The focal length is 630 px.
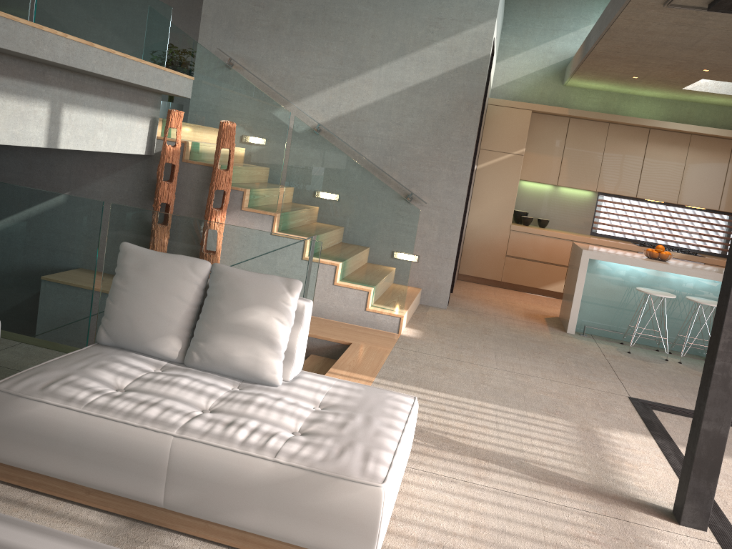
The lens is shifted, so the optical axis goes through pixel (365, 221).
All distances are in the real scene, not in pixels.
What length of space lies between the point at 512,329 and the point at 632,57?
3.10 meters

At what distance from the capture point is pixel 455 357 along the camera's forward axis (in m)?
5.14

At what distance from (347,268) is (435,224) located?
1.52 meters

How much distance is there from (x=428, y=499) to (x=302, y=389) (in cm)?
76

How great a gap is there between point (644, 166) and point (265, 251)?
662 cm

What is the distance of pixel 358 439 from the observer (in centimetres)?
243

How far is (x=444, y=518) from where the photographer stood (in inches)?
107

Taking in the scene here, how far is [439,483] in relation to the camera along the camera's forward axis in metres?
3.03

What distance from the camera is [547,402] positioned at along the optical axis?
442 cm

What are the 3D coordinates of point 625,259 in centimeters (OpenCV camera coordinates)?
(267, 40, 651)

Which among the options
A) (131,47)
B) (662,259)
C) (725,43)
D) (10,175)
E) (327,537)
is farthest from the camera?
(662,259)

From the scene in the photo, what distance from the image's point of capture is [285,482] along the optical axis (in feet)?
7.19

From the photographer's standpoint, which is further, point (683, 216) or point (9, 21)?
point (683, 216)

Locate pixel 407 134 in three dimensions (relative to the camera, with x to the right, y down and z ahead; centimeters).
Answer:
(45, -94, 687)

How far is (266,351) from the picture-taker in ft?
9.38

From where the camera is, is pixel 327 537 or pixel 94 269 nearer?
pixel 327 537

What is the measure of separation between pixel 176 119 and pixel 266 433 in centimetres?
395

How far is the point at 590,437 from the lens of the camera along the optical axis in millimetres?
3909

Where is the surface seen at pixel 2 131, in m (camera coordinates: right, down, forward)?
(-2.35, -0.58, 4.08)

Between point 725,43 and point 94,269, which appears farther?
point 725,43

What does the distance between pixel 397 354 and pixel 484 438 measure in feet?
4.64

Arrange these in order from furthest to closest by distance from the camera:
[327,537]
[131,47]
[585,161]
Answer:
[585,161]
[131,47]
[327,537]

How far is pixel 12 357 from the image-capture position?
373 cm
